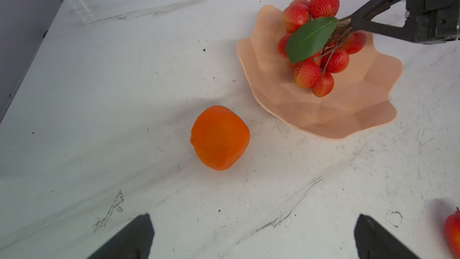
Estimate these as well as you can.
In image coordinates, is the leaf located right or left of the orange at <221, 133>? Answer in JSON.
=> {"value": "right"}
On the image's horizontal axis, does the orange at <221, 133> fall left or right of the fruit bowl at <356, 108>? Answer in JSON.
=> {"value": "left"}
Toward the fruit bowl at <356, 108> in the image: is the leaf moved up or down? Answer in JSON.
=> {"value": "down"}
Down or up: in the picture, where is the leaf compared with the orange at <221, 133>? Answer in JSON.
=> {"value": "up"}
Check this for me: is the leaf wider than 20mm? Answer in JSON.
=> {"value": true}
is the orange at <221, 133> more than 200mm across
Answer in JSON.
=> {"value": false}
